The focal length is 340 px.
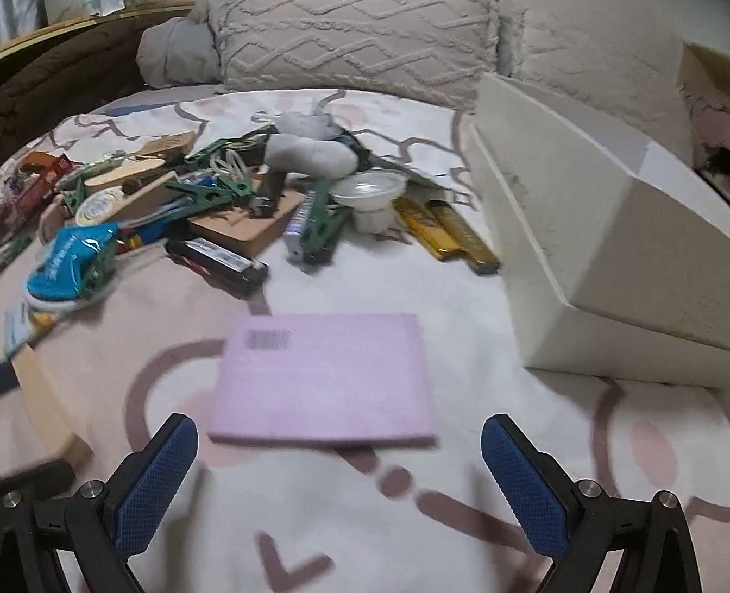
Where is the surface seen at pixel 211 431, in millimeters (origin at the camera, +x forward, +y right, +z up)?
(119, -63, -55)

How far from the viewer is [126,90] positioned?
0.65m

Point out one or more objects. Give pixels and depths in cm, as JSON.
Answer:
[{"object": "pink notebook", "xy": [322, 379], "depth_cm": 13.9}, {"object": "white box", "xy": [605, 251], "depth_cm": 11.4}]

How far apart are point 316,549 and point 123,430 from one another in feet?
0.32

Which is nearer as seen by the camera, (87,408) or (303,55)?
(87,408)

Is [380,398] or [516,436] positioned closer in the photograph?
[516,436]

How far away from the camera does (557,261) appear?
151 mm

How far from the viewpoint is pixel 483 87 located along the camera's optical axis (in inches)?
11.68

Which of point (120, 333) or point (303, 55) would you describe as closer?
point (120, 333)

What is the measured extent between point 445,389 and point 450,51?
763 millimetres

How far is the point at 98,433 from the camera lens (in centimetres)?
10.7

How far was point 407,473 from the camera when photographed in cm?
11.7

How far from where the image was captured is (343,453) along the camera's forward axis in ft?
0.40

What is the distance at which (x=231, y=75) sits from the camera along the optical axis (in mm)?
627

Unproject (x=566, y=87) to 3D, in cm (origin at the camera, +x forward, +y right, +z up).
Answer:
(57.2, 48.4, 50.2)

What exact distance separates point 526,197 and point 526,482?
179 millimetres

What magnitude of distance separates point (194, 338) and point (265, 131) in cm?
24.8

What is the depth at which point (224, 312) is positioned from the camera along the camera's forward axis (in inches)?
6.73
